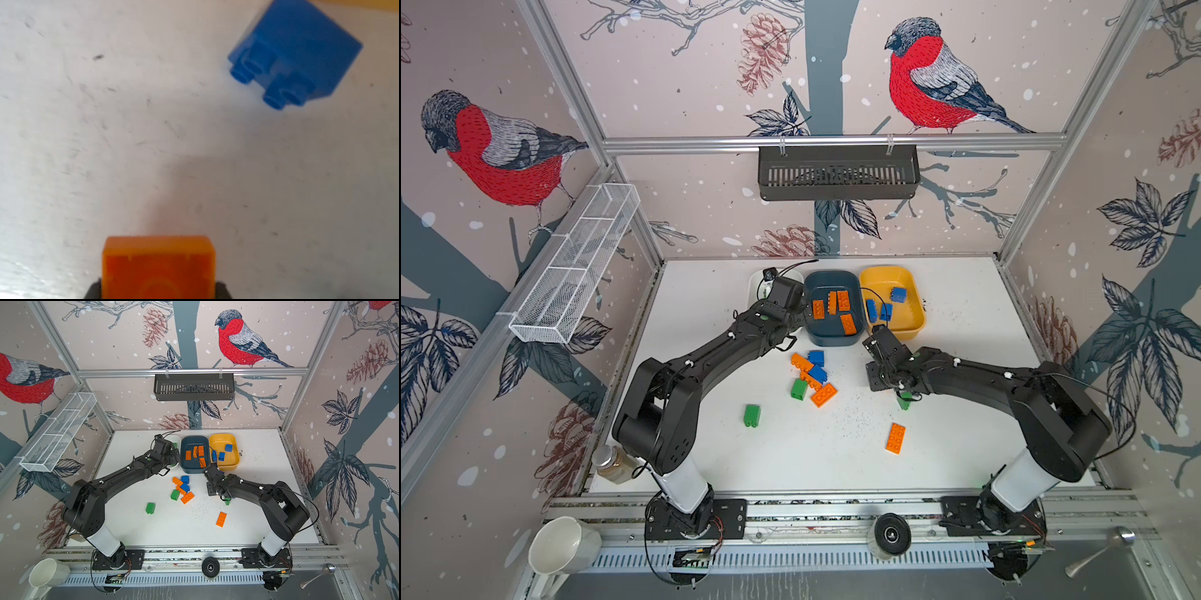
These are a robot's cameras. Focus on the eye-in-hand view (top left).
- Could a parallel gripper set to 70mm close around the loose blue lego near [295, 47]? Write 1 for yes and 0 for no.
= 1
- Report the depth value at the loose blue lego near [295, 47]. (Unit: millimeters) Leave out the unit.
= 95
